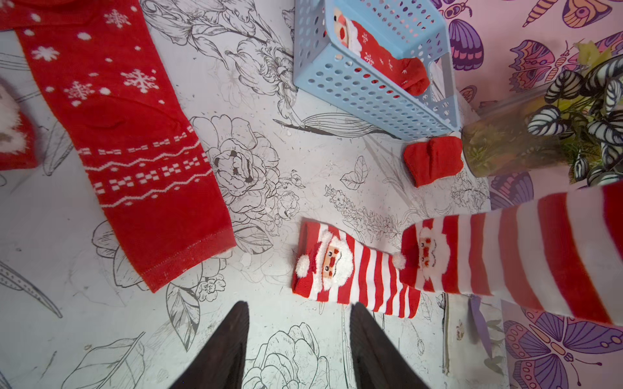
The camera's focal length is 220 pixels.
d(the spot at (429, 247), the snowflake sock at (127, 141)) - 11.9 in
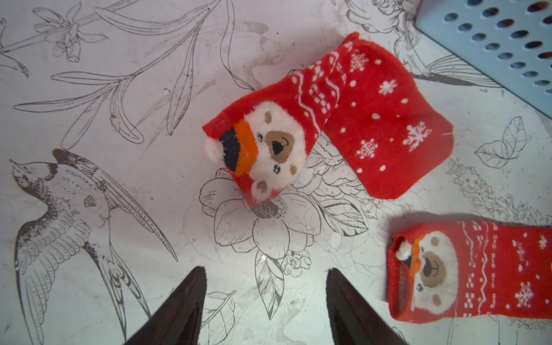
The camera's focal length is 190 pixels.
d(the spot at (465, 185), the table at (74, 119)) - 12.9 in
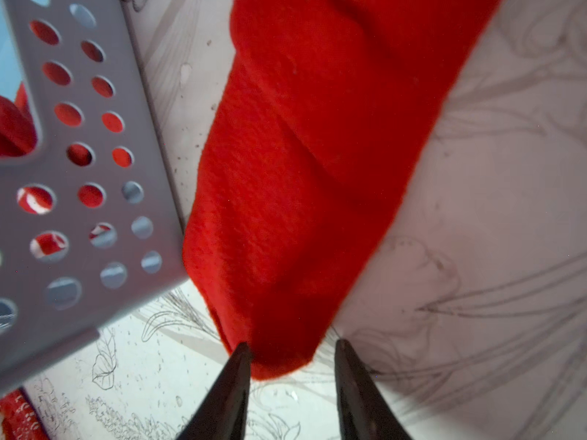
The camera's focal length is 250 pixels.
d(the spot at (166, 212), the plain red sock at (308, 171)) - 3.0 in
